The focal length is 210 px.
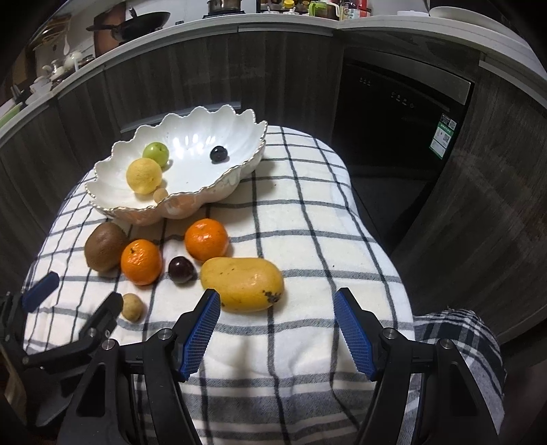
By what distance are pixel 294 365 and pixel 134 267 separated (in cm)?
17.1

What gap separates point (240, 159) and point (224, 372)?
0.280 metres

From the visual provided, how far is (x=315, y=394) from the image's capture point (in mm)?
131

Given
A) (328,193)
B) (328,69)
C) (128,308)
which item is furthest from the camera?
(328,69)

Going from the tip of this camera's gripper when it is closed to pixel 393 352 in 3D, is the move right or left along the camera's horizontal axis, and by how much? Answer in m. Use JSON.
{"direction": "right", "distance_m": 0.043}

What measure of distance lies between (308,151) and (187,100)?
0.669m

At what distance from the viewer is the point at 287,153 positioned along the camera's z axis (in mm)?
348

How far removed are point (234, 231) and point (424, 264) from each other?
41.4cm

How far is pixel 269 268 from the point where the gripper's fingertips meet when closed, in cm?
4.2

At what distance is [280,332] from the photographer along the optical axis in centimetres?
16.8

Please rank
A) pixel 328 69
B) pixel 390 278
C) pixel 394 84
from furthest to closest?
pixel 328 69, pixel 394 84, pixel 390 278

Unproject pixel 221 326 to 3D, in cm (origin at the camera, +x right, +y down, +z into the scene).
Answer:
(-4.9, 7.9, 17.0)

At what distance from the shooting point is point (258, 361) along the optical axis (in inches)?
5.93

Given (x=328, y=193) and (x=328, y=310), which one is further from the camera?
(x=328, y=193)

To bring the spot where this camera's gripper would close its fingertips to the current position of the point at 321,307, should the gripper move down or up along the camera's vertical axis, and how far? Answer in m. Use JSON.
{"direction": "down", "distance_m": 0.028}

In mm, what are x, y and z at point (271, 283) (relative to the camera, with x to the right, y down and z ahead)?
(-4, 37, 161)

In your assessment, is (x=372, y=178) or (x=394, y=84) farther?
(x=372, y=178)

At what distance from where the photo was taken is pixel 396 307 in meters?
0.179

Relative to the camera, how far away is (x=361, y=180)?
674 millimetres

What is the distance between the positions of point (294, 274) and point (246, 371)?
0.336ft

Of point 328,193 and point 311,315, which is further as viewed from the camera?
point 328,193

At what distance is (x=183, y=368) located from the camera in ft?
0.197

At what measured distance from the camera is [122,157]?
0.284 m

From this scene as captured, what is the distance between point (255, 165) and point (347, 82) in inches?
25.86

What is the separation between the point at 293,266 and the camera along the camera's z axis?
0.693ft

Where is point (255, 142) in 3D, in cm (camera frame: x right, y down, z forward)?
(-3.0, -13.4, 28.1)

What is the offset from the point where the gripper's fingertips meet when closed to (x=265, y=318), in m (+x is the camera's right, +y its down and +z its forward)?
(-0.011, 0.036, 0.047)
